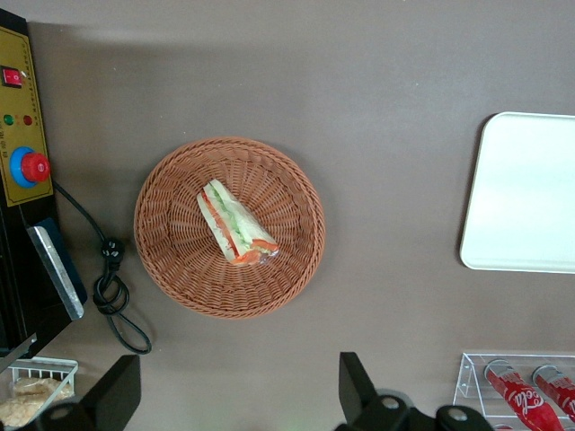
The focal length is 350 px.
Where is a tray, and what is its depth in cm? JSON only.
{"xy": [522, 193], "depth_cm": 58.4}
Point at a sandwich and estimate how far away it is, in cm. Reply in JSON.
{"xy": [235, 222], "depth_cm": 49.6}
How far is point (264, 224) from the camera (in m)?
0.577
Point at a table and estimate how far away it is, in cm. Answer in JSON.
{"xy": [360, 82], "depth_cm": 53.9}
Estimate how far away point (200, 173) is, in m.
0.557
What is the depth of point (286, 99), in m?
0.544
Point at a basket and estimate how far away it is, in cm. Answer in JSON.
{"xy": [170, 260], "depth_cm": 58.1}
